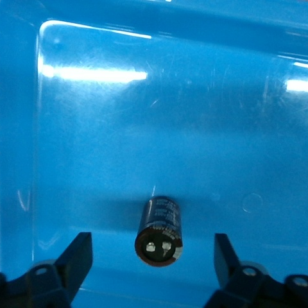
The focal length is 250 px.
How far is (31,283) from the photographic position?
0.103 metres

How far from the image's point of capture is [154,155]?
186 millimetres

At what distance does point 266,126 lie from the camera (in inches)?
6.86

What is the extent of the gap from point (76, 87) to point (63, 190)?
0.260ft

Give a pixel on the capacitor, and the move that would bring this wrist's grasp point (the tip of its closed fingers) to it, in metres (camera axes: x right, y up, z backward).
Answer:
[160, 230], offset (0.005, 0.017, 0.010)

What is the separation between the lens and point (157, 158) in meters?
0.186

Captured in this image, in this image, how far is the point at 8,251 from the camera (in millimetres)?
192

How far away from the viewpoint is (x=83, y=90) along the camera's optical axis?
0.178 m

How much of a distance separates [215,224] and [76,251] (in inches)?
4.37

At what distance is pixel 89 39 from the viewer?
6.64 inches

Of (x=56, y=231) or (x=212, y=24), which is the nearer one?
(x=212, y=24)

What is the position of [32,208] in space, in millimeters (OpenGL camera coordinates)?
(-96, -43, -202)

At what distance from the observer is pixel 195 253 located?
20.5cm

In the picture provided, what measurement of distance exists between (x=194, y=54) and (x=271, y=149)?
0.088 meters

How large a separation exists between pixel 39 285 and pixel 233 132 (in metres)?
0.146

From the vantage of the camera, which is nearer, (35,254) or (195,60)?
(195,60)

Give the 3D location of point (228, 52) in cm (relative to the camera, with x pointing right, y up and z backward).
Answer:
(5.0, 6.8, -16.4)

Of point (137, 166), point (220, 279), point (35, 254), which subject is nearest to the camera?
point (220, 279)
